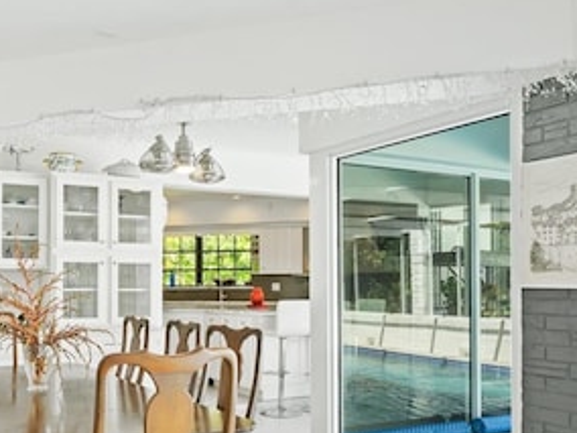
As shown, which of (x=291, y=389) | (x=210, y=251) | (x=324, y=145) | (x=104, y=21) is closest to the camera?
(x=104, y=21)

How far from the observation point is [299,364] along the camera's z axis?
7.26 meters

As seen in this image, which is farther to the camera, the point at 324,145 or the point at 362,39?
the point at 324,145

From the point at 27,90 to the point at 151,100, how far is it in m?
0.74

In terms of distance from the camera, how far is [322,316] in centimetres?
465

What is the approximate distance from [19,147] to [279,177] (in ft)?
9.96

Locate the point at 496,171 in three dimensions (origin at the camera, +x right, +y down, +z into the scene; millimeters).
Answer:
(1244, -252, 4384)

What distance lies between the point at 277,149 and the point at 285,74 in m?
3.74

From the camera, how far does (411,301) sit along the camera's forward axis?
4751 mm

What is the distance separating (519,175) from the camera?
11.1 feet

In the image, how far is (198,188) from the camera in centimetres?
694

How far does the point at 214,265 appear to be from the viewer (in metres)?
10.8

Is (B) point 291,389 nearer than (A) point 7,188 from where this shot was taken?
No

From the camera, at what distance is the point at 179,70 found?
3.46m

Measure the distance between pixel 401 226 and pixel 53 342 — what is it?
2683 millimetres

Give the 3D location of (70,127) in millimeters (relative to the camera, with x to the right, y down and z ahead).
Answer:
(-1222, -494, 3741)

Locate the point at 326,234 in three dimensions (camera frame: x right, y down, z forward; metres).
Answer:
(0.24, 0.14, 4.74)

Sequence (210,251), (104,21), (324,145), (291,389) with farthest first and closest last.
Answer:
1. (210,251)
2. (291,389)
3. (324,145)
4. (104,21)

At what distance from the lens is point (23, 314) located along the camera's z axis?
2912 millimetres

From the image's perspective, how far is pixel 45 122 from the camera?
12.0ft

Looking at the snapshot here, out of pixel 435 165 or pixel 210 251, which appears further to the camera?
pixel 210 251

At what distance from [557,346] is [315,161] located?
7.18 ft

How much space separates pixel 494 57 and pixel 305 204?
21.3 feet
